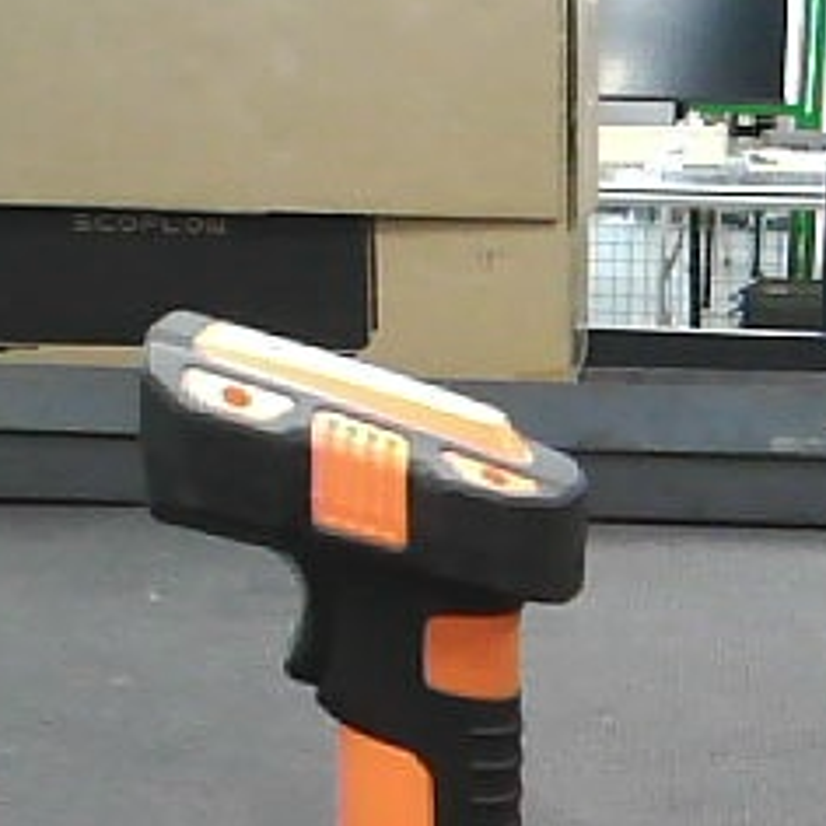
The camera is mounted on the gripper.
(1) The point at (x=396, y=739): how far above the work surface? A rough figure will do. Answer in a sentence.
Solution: It's 9cm up.
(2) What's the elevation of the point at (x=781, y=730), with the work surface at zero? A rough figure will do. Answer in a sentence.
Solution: Its height is 0cm.
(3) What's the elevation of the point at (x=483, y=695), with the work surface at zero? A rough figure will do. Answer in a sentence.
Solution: It's 10cm up.
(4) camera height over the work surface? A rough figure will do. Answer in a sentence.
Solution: The camera is at 24cm.
